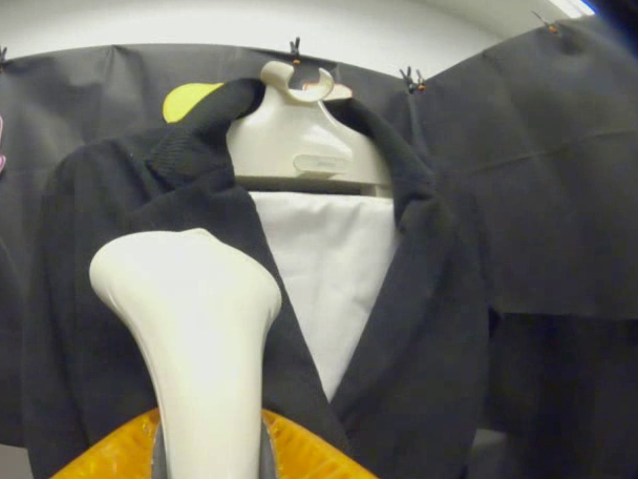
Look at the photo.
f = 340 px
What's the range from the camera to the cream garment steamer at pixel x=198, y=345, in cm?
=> 10.8
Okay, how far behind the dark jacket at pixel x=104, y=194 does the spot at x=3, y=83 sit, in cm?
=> 28.7
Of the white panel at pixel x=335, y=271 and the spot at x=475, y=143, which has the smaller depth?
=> white panel at pixel x=335, y=271
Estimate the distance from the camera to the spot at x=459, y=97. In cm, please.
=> 79.1
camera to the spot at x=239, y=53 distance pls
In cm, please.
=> 75.3
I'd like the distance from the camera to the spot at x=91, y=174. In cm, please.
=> 18.2
